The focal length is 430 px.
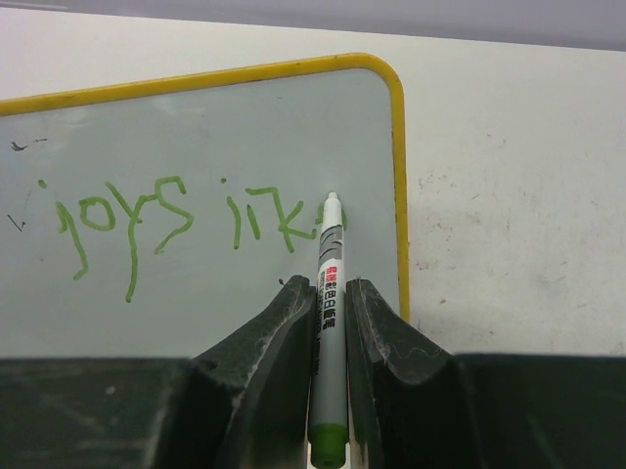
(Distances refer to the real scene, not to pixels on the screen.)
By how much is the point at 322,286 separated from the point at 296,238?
0.09 m

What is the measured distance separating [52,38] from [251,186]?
0.59m

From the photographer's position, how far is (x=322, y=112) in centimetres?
18.9

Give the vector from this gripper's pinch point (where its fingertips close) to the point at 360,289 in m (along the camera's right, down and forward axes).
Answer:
(0.008, -0.002, -0.026)

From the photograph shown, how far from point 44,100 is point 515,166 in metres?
0.38

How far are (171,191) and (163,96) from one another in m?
0.04

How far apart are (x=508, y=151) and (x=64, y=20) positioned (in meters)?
0.65

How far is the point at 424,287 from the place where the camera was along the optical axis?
33.9 centimetres

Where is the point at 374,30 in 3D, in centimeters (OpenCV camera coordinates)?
(8.4, -27.9, 57.4)

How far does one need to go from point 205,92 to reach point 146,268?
0.10m

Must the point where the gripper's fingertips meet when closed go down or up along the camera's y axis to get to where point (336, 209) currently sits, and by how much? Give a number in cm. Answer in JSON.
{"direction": "up", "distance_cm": 2.9}

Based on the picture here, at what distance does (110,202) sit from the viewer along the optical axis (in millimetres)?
209

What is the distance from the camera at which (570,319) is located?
12.26 inches

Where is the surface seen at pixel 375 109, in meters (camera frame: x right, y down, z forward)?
(0.028, -0.056, 0.188)

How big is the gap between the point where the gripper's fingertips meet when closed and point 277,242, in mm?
77

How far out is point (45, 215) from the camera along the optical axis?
211mm

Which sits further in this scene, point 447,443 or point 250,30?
point 250,30

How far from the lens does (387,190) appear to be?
0.680 feet

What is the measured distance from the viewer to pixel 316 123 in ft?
0.63

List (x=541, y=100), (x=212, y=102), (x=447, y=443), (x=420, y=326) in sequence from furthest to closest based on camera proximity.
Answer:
(x=541, y=100) > (x=420, y=326) > (x=212, y=102) > (x=447, y=443)

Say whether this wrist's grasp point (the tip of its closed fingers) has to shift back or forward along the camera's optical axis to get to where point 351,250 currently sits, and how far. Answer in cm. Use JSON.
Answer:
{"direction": "forward", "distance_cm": 7.5}

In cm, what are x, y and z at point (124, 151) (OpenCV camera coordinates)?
(-8.5, -3.7, 19.7)

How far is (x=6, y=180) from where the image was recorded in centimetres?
20.1

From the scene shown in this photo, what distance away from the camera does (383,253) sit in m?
0.23

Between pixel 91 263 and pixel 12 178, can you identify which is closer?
pixel 12 178

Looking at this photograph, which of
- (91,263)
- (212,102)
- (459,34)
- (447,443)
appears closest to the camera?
(447,443)

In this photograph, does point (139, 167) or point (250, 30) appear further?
point (250, 30)
